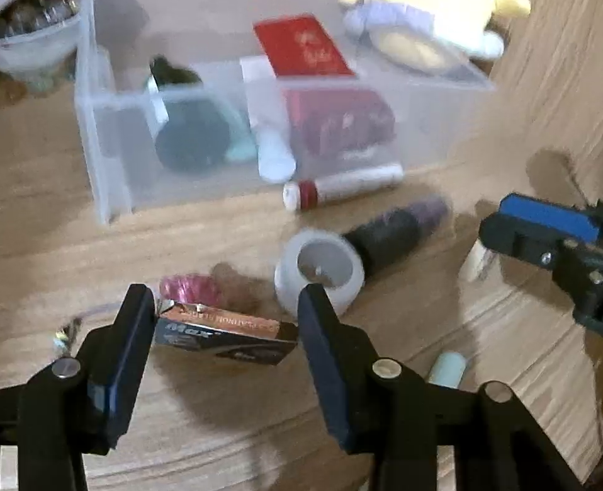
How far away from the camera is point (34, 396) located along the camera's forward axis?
0.193 feet

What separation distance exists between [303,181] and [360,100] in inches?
2.19

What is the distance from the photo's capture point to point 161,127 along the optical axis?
15.0cm

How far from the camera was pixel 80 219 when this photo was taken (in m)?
0.179

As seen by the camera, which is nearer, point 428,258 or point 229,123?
point 229,123

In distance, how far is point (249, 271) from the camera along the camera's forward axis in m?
0.190

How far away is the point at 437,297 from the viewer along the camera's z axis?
0.210 metres

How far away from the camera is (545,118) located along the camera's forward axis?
0.350 metres

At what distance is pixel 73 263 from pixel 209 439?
105mm

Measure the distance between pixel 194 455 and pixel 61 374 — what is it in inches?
3.44

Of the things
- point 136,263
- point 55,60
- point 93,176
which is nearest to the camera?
point 93,176

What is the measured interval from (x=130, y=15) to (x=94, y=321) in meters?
0.222

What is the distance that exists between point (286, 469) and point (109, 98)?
0.540 feet

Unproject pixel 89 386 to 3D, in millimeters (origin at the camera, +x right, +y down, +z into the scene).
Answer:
(-42, 31, 68)

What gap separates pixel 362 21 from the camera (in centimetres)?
32.4

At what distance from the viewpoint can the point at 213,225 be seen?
20.1cm

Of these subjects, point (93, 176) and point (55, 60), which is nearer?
point (93, 176)

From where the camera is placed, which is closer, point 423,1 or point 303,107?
point 303,107

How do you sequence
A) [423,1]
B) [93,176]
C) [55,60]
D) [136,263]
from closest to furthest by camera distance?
[93,176] < [136,263] < [55,60] < [423,1]

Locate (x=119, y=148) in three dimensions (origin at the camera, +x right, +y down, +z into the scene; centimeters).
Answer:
(-7.8, -4.1, 14.9)

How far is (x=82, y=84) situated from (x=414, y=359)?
19.7cm

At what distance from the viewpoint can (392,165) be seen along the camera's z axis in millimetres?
246

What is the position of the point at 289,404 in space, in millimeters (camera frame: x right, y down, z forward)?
(-3, 68, 157)
